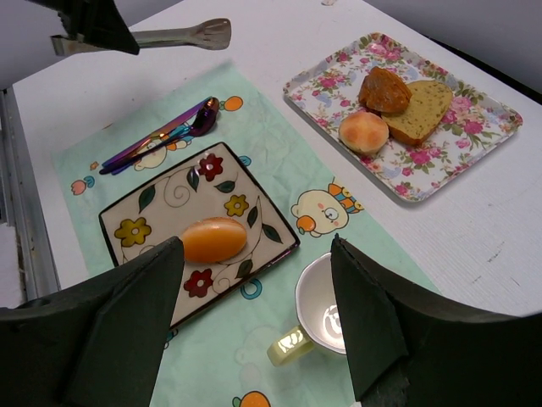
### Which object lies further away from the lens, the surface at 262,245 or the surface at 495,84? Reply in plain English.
Comparing how far the surface at 262,245 and the surface at 495,84 are from the camera, the farther is the surface at 495,84.

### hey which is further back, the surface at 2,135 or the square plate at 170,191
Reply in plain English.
Checking the surface at 2,135 against the square plate at 170,191, the farther from the camera turns out to be the surface at 2,135.

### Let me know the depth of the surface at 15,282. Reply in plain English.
The depth at the surface at 15,282 is 0.452 m.

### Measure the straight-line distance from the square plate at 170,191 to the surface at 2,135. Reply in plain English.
The surface at 2,135 lies at a distance from the square plate at 170,191 of about 0.411 m.

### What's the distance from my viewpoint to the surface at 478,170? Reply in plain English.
The distance from the camera to the surface at 478,170 is 0.428 m.

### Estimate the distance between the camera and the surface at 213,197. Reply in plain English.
As far as I can tell, the surface at 213,197 is 0.462 m from the camera.

